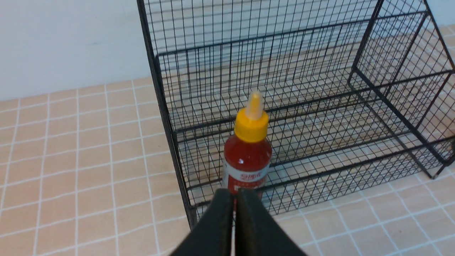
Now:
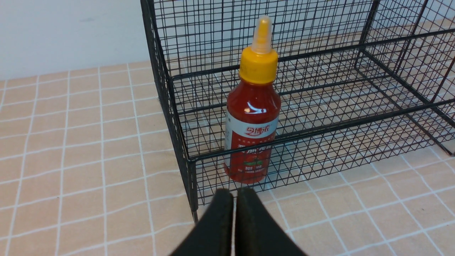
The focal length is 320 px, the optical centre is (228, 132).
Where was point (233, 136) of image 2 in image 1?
[229, 178]
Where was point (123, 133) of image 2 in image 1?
[130, 154]
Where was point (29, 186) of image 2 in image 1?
[48, 209]
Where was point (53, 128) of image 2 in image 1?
[66, 150]
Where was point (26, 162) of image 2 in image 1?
[43, 184]
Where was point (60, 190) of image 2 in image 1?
[76, 212]
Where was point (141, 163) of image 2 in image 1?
[147, 185]
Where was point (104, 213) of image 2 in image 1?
[115, 235]
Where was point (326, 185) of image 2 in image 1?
[315, 207]
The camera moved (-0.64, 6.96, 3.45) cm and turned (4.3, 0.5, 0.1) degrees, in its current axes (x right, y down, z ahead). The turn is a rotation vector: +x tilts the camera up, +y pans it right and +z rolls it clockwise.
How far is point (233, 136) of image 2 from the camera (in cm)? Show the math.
Same point in image 1: (229, 178)
Lens distortion: small
Corrected for the turn = (229, 178) rotated by (-4.3, -0.5, -0.1) degrees = (226, 203)
Shift in y = 203 - 136 = 67 px
Pixels from centre = 203 - 132 = 71 px
Depth = (focal length × move down - pixels from centre × move ahead) / shift = (320 × 6.96 - 71 × 3.45) / 67 = (2227.2 - 244.95) / 67 = 1982.25 / 67 = 29.6 cm
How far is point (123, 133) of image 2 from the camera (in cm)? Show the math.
Same point in image 1: (130, 154)
Lens distortion: small
Corrected for the turn = (130, 154) rotated by (-4.3, -0.5, -0.1) degrees = (126, 179)
Shift in y = 179 - 133 = 46 px
Pixels from centre = 179 - 132 = 47 px
Depth = (focal length × move down - pixels from centre × move ahead) / shift = (320 × 6.96 - 47 × 3.45) / 46 = (2227.2 - 162.15) / 46 = 2065.05 / 46 = 44.9 cm
